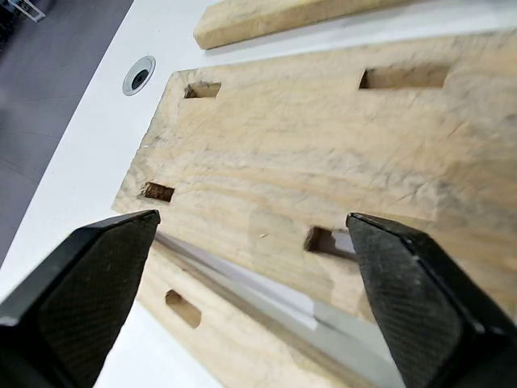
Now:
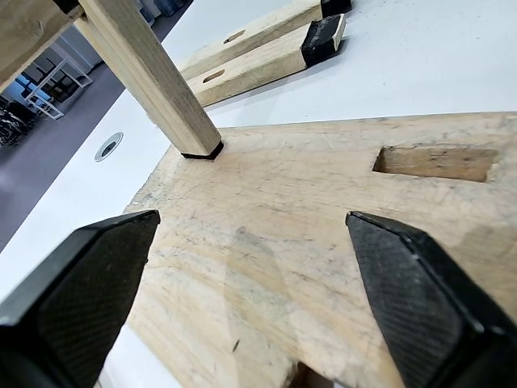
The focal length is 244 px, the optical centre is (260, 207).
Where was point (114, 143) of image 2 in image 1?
[145, 71]
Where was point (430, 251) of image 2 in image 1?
on the gripper
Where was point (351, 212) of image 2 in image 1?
on the gripper
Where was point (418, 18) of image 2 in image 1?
out of view
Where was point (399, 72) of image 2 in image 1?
out of view
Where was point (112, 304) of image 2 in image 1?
on the gripper
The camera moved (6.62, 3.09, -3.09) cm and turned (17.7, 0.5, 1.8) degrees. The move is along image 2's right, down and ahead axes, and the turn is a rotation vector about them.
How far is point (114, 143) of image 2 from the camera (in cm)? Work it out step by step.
Same point in image 1: (145, 71)
Lens distortion: small
Without the rotation = (145, 71) rotated by (-17.7, -0.5, -1.8) degrees = (152, 160)
Disparity in x = 152 - 114 = 38 px
Pixels from centre = 152 - 260 = -108 px
Depth = (focal length * move right - pixels from centre * move ahead) / disparity = (244 * 6.62 - (-108) * (-3.09)) / 38 = (1615.28 - 333.72) / 38 = 1281.56 / 38 = 33.7 cm
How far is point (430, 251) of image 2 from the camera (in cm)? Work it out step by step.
Same point in image 1: it moves with the camera, so can't triangulate
Depth by eye ≈ 6.1 cm
